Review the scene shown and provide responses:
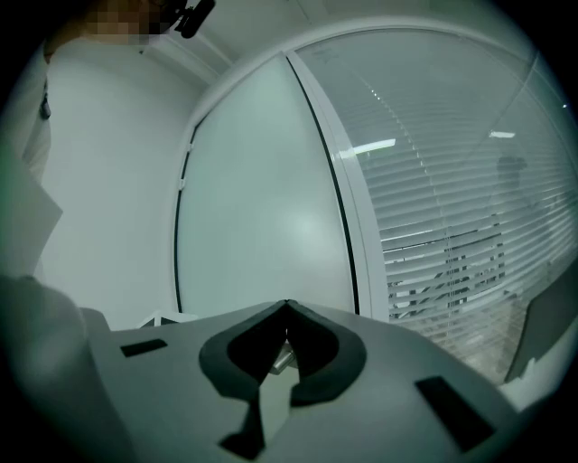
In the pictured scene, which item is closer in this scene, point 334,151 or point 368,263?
point 368,263

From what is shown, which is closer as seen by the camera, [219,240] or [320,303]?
[320,303]

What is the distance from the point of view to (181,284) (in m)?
0.617

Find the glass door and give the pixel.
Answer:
(263,209)

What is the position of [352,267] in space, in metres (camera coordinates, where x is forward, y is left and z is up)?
(0.267, -0.133, -0.075)

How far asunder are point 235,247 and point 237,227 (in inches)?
2.65

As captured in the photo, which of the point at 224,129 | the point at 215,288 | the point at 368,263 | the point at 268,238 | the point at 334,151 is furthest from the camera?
the point at 224,129

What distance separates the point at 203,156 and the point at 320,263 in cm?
84.0

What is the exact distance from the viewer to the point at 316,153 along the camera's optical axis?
34.2 cm

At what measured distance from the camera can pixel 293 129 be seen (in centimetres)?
38.9

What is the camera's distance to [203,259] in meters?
0.525

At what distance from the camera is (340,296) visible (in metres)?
0.277

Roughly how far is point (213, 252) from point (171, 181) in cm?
83.4

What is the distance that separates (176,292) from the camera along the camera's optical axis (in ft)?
2.054

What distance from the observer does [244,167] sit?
467 mm

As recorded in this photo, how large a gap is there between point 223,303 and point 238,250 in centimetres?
21.9

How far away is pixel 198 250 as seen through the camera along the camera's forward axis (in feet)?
1.813

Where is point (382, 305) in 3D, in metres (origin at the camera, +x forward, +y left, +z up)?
(0.205, -0.172, -0.136)
